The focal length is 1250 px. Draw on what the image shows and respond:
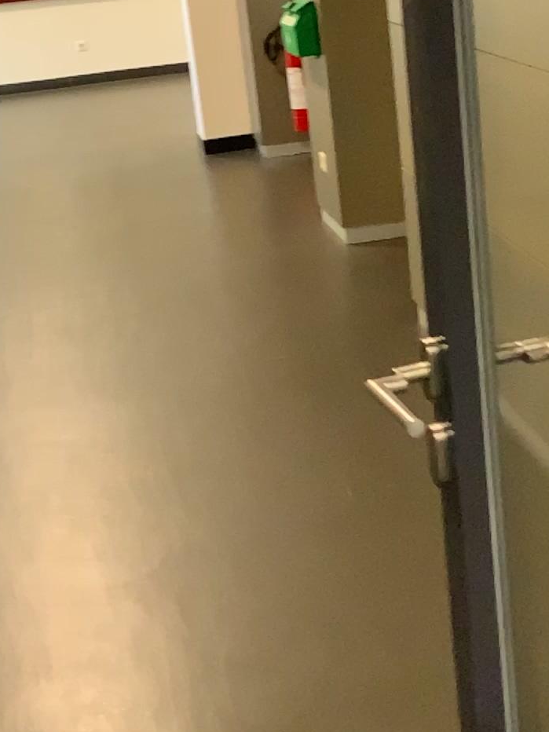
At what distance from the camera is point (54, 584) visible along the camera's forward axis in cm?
311

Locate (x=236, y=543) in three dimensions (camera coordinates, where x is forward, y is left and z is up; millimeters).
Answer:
(3195, 91, -435)

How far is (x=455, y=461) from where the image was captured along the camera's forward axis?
138 cm

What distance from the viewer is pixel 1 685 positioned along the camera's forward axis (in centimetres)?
276

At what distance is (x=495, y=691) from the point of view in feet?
4.90

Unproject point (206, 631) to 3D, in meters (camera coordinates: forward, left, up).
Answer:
(2.85, 0.14, -0.58)

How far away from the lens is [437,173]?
1.26 m

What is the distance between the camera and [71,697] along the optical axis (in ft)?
8.83

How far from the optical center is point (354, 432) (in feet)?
12.3

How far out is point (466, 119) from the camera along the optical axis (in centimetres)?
124

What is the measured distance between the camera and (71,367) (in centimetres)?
447
